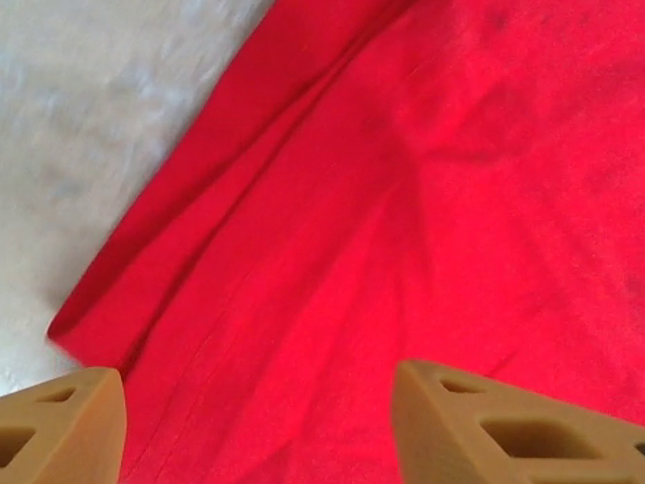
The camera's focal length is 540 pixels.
What's the fingertip-to-target distance if the target is the red cloth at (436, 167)? [cm]
=> 9 cm
